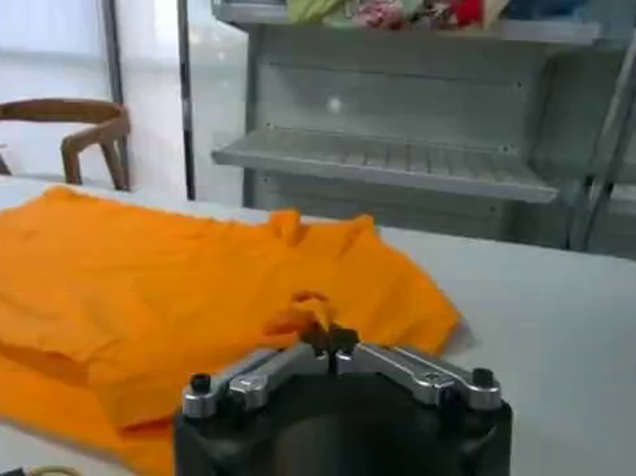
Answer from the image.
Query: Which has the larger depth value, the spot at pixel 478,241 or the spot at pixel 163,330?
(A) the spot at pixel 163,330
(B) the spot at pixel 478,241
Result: B
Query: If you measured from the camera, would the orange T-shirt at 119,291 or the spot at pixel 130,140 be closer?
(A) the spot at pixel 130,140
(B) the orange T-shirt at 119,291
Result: B
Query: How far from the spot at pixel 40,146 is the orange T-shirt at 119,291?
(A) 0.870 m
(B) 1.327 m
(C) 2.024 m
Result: C
